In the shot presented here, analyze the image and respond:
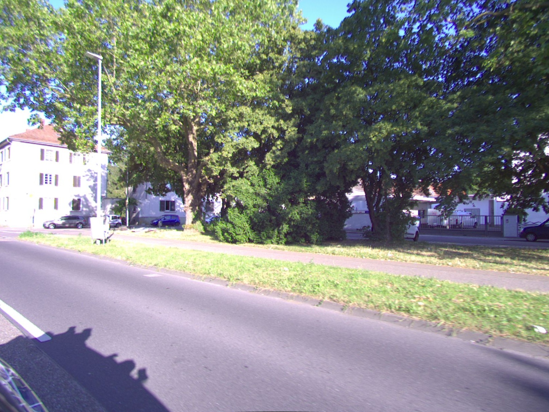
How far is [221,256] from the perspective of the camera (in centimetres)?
1193

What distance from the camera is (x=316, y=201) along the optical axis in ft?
55.3

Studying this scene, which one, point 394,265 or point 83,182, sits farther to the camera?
point 83,182

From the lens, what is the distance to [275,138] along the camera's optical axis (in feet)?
61.7

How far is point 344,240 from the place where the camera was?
1827 centimetres

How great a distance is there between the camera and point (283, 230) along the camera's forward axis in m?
15.9

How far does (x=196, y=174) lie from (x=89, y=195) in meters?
28.1

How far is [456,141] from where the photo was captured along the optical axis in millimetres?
11468

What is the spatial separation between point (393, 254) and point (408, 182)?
5221mm

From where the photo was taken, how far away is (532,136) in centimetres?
987

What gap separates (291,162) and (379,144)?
658cm

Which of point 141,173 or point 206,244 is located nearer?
point 206,244

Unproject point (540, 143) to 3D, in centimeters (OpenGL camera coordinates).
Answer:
(756, 173, -960)

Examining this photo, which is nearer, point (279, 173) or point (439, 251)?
point (439, 251)

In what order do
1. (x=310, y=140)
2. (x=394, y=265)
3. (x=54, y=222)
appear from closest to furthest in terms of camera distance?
(x=394, y=265) → (x=310, y=140) → (x=54, y=222)

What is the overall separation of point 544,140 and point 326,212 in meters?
9.50

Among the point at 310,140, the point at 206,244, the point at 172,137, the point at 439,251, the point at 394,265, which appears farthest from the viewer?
the point at 172,137

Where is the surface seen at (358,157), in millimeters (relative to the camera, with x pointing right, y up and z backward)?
(3276, 1824, -13299)

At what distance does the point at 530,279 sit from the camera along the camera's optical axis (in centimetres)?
792

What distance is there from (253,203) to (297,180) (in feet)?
8.24

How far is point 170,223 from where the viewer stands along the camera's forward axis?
4609 centimetres

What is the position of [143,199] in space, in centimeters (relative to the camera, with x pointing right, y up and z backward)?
(-1861, 91, -4902)

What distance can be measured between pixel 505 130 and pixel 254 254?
918 cm
